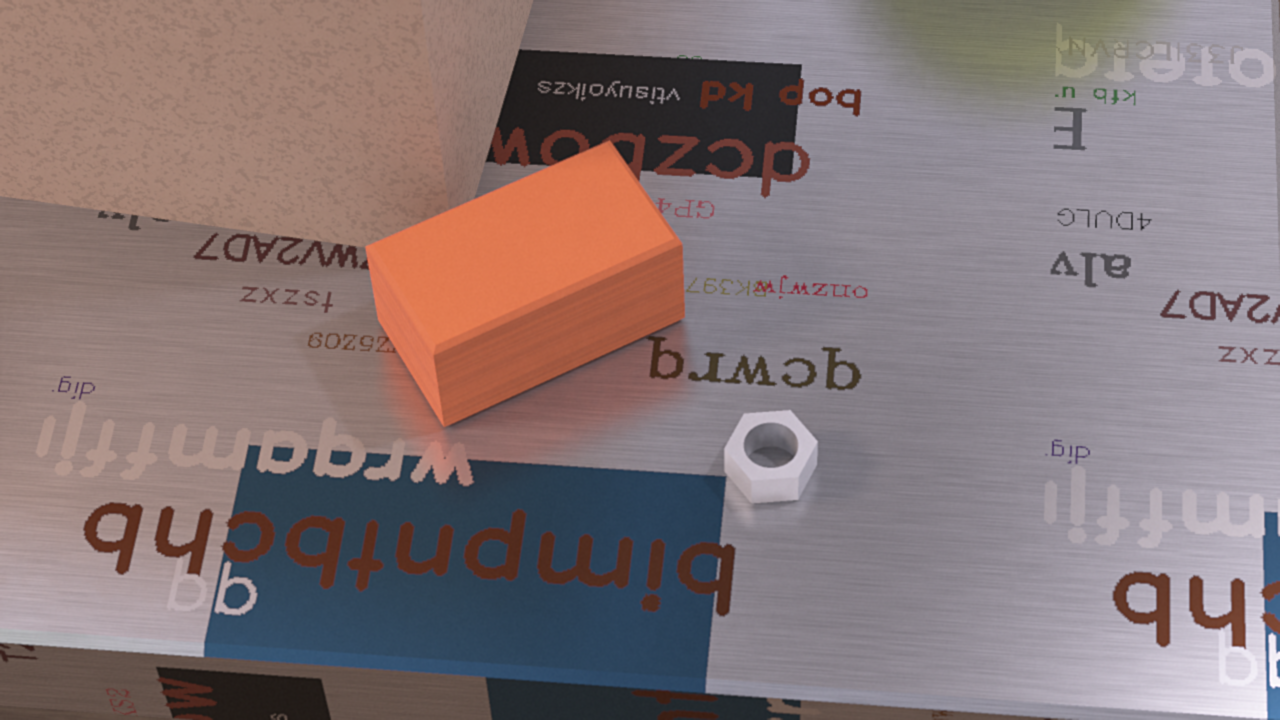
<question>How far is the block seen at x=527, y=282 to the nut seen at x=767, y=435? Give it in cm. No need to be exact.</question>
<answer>6 centimeters</answer>
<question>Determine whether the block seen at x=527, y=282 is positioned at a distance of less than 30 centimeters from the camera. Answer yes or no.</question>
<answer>no</answer>
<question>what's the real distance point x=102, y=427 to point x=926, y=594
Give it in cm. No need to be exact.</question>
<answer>17 centimeters</answer>
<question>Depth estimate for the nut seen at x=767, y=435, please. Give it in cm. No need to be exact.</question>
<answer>59 centimeters</answer>
